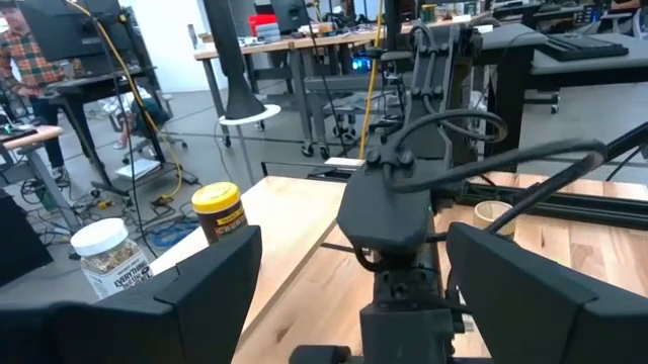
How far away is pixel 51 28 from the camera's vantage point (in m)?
2.128

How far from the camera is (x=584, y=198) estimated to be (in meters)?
0.639

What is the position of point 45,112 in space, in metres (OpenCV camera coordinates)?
(-2.227, -0.577, 2.563)

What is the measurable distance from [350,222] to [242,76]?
2016 mm

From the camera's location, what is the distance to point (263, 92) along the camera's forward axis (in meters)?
4.103

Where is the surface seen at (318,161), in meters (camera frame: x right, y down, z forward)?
(-0.076, -0.219, 2.966)

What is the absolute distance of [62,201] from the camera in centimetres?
237.0

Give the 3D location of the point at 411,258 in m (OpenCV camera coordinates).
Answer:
(0.062, 0.053, 0.239)

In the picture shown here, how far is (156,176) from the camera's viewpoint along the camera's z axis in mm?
2987

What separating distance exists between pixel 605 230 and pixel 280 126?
3675 millimetres

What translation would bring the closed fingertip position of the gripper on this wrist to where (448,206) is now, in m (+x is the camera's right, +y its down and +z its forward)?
(0.092, -0.001, 0.167)

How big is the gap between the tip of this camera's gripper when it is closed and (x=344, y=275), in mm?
487

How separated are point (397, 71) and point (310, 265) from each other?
75.5 centimetres

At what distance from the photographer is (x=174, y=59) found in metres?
5.287

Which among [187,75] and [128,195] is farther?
[187,75]

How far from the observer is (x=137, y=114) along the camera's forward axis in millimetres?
3072

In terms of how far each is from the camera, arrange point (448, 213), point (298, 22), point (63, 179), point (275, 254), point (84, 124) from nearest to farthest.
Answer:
point (275, 254), point (448, 213), point (84, 124), point (63, 179), point (298, 22)

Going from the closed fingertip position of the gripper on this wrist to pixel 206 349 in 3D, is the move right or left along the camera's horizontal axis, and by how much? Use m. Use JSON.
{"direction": "left", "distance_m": 0.036}

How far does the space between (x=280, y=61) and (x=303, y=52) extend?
97.5cm

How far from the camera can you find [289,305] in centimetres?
53.2

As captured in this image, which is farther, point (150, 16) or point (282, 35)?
point (150, 16)

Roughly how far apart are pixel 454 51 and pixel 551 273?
358 mm

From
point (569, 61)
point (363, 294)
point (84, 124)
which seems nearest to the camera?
point (363, 294)

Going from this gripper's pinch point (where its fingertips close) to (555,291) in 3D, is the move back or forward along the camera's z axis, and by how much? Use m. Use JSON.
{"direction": "back", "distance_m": 0.047}

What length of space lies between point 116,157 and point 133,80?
1240 mm

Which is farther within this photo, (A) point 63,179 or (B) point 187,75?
(B) point 187,75

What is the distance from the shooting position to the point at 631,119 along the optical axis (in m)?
2.796
